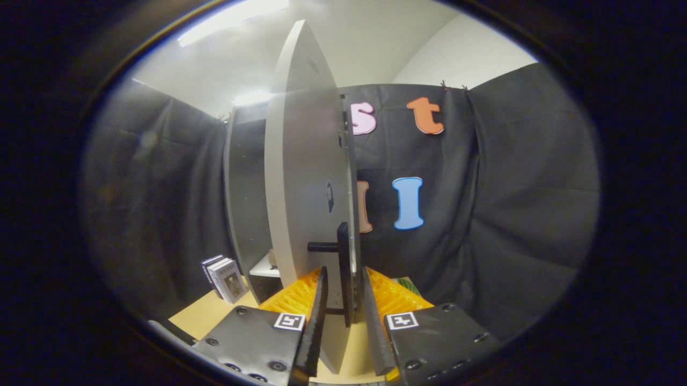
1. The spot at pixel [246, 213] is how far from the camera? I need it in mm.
536
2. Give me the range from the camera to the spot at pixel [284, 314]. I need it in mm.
65
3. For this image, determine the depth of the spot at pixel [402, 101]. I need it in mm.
806
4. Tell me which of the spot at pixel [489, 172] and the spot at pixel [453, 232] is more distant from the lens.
spot at pixel [453, 232]
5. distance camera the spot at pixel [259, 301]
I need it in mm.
470
